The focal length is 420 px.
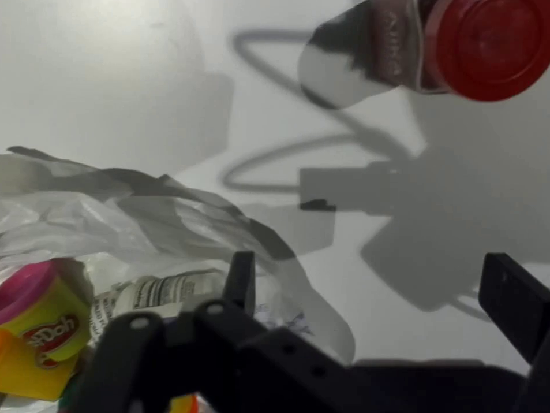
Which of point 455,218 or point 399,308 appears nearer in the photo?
point 455,218

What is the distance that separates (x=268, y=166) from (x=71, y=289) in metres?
0.152

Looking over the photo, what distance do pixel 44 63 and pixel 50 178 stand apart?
66 mm

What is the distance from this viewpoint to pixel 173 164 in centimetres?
27.4

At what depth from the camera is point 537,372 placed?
82 millimetres

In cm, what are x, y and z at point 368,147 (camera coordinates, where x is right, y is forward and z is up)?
(6.1, 27.2, 3.8)

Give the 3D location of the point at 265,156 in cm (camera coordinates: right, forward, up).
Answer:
(-0.6, 27.3, 3.2)

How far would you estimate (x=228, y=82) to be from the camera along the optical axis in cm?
25.4

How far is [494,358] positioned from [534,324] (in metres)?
0.269

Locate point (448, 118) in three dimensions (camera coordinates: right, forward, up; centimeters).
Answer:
(11.0, 26.5, 5.6)

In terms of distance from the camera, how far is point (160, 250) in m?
0.237

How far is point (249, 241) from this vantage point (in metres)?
0.279

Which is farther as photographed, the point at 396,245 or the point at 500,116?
the point at 396,245

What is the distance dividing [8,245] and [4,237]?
0.035ft

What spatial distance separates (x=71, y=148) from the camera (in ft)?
0.882

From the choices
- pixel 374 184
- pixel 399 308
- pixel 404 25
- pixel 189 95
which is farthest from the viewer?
pixel 399 308

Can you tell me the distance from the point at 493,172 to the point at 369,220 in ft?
0.289

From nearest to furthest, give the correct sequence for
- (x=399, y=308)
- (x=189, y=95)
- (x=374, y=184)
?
(x=189, y=95)
(x=374, y=184)
(x=399, y=308)

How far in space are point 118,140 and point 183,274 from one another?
0.096 metres

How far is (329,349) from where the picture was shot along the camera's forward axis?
33.3 centimetres

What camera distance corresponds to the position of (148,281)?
286 millimetres

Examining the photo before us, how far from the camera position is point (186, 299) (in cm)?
26.7

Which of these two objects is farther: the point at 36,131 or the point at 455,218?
the point at 455,218
